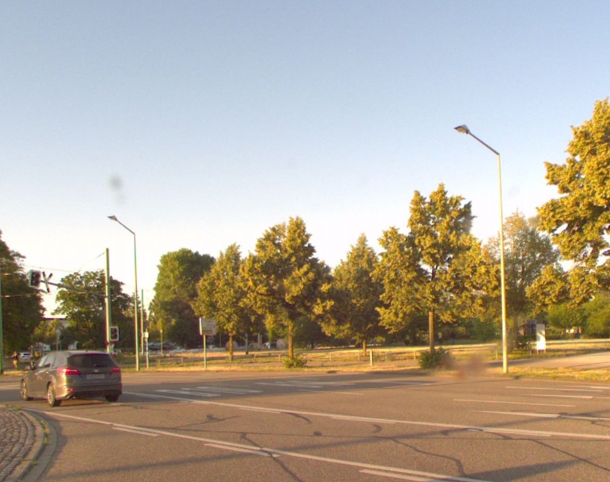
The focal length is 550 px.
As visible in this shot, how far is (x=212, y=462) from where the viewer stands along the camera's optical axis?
6.69 metres

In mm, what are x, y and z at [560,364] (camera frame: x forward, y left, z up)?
(26054, -12758, -5980)

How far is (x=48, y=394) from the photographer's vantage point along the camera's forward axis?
14.9m

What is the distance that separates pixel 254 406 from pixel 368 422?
3958 mm

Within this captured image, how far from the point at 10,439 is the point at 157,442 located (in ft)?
7.56

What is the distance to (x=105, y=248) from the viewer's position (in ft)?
131

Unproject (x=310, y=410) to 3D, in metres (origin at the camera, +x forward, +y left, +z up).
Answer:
(12.03, -0.15, -3.76)

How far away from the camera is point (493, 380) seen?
19937 millimetres

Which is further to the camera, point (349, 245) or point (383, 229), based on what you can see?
point (349, 245)

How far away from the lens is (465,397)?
1409 cm

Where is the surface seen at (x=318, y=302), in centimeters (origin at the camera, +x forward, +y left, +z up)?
(3337, -93, -372)

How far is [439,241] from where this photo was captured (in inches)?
1063

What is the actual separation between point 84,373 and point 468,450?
1056 centimetres

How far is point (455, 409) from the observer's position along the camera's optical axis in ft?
37.7

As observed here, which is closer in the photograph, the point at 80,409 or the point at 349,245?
the point at 80,409

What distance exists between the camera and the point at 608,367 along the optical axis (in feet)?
74.6

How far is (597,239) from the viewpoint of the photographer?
2262 cm

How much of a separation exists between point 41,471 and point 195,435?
294cm

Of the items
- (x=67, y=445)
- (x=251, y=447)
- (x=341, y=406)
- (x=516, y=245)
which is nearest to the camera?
(x=251, y=447)

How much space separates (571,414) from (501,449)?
4349 millimetres

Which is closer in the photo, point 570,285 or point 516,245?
point 570,285

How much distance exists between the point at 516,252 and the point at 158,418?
1053 inches

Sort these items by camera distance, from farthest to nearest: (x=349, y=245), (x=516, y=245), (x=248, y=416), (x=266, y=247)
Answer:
(x=349, y=245), (x=266, y=247), (x=516, y=245), (x=248, y=416)
